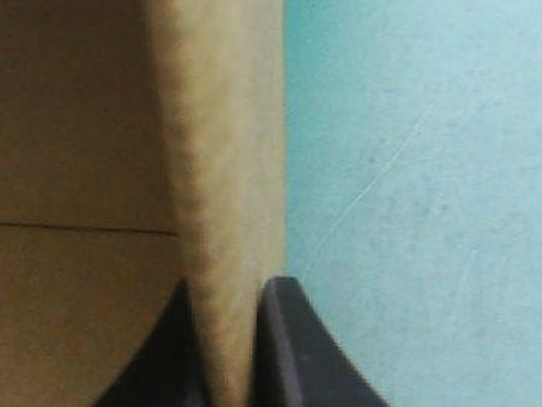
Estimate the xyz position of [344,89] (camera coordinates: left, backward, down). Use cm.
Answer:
(-3.0, -30.2, -4.7)

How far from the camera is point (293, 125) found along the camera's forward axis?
29.5 cm

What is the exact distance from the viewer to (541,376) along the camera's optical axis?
23.9cm

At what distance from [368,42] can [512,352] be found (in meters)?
0.14

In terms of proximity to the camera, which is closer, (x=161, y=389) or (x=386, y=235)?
(x=161, y=389)

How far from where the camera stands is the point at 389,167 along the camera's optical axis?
0.28m

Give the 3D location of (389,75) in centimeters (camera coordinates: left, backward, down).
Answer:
(-4.9, -30.3, -5.2)

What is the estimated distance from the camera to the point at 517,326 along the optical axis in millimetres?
247

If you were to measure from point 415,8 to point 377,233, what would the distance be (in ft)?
0.37

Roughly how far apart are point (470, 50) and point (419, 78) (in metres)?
0.03

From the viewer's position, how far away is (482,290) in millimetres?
254

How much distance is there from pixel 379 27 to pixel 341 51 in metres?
0.02

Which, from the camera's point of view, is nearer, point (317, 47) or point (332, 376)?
point (332, 376)

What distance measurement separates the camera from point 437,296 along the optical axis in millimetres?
254

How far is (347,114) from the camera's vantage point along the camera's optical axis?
295 millimetres

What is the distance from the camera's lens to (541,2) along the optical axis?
0.32 m

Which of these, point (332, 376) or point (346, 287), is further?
point (346, 287)

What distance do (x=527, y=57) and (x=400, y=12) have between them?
56 millimetres

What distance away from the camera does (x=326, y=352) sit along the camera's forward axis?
96 millimetres

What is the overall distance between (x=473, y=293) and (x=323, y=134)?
8.2cm

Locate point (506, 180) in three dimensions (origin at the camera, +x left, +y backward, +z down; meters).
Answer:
(-0.085, -0.274, -0.009)
